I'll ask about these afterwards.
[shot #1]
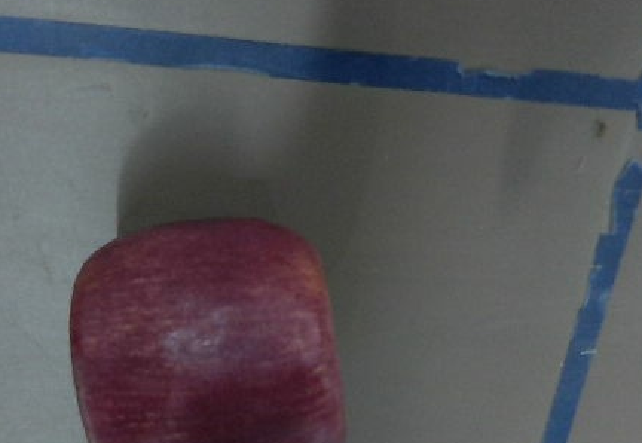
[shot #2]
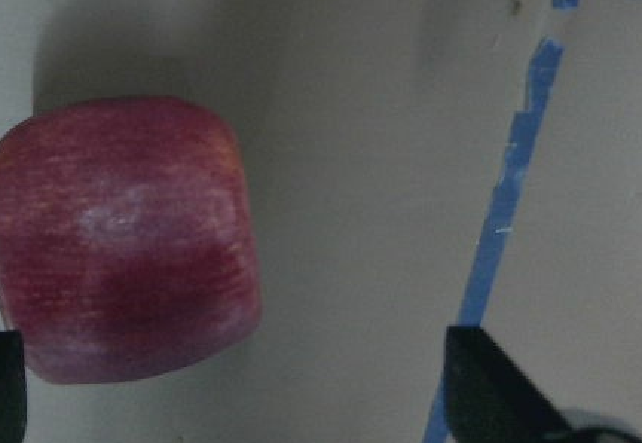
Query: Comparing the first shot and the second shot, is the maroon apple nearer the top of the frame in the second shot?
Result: yes
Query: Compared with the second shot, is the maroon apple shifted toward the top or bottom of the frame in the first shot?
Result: bottom
